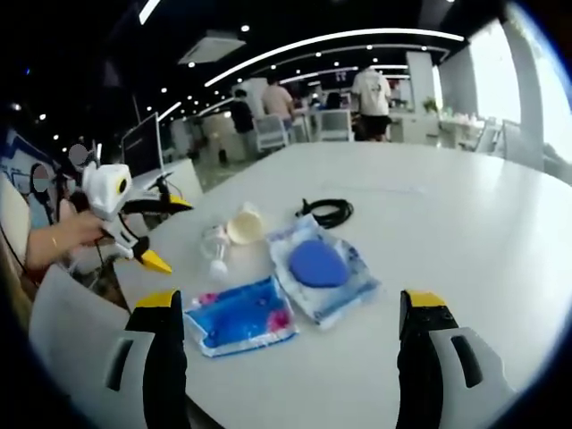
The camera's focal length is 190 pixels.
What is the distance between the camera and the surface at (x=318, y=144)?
roughly 1059 mm
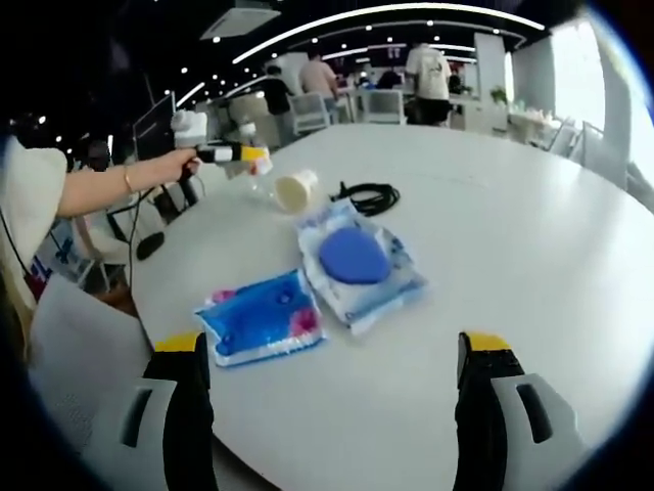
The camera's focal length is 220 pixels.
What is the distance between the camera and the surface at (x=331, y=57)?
roughly 2498 mm
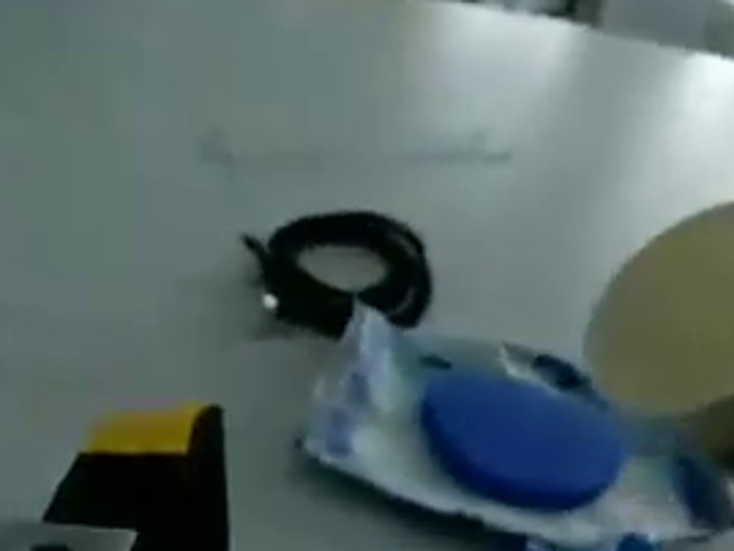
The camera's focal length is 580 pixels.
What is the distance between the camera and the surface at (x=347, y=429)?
roughly 265 mm
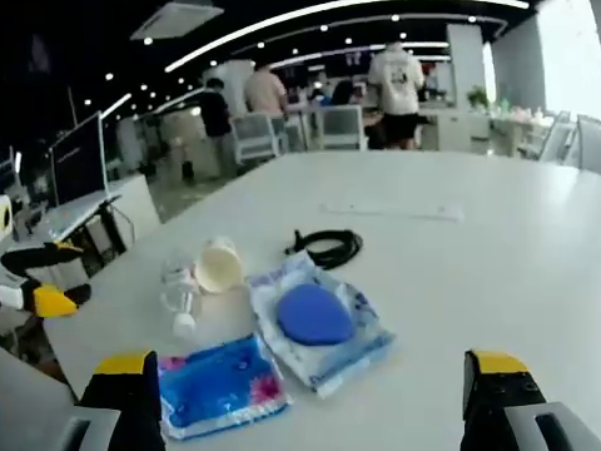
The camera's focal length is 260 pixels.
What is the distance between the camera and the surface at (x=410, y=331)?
roughly 256 mm
